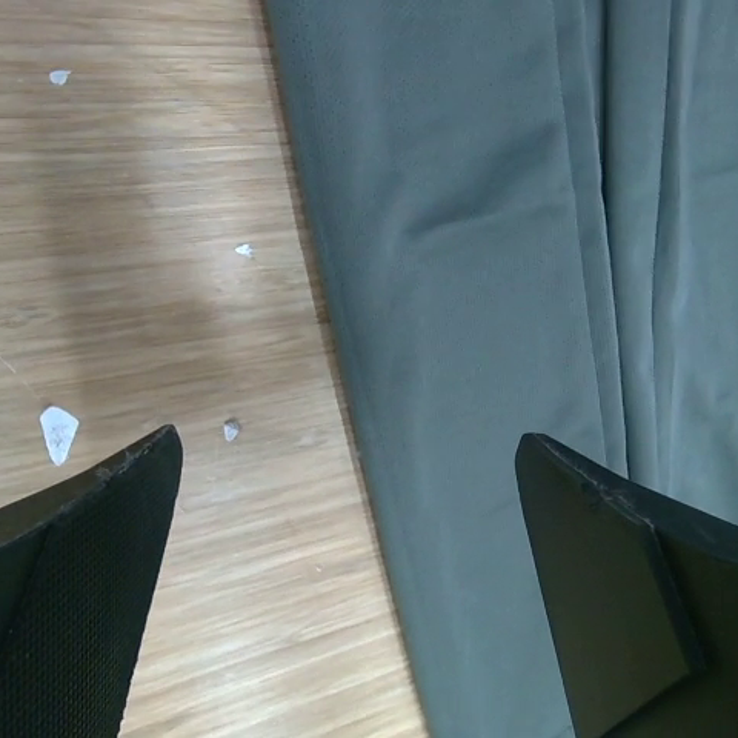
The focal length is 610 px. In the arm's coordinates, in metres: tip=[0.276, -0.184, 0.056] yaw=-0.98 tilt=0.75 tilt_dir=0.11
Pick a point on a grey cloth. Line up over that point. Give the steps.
Grey cloth: pixel (569, 199)
Where the gripper would land: (298, 401)
Offset right in the picture ≈ 0.099 m
Offset up in the picture ≈ 0.064 m
Picture right, in the arm's axes = (cos(yaw), sin(yaw)) = (cos(-0.98), sin(-0.98)) = (0.557, -0.830)
Picture up, in the arm's axes = (-sin(yaw), cos(yaw)) = (0.830, 0.557)
Move = offset right × picture right + offset up × picture up = 0.099 × (0.557, -0.830) + 0.064 × (0.830, 0.557) = (0.108, -0.047) m
Goal = tip + move = (0.276, -0.184) + (0.108, -0.047) = (0.384, -0.231) m
Length of the move = √(0.108² + (-0.047)²) = 0.118 m
Lined up already (within 0.02 m)? 0.118 ≥ 0.02, so no
